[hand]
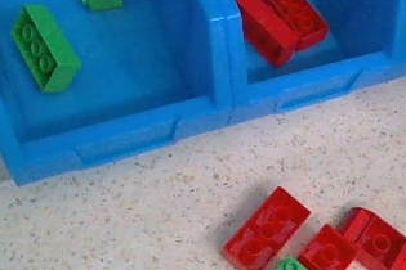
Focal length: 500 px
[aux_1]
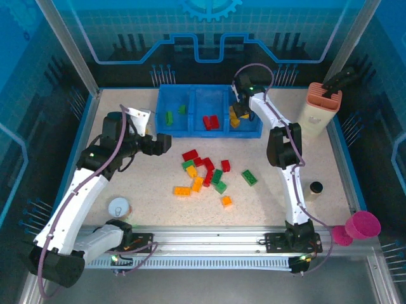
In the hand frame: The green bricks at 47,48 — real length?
around 72 mm

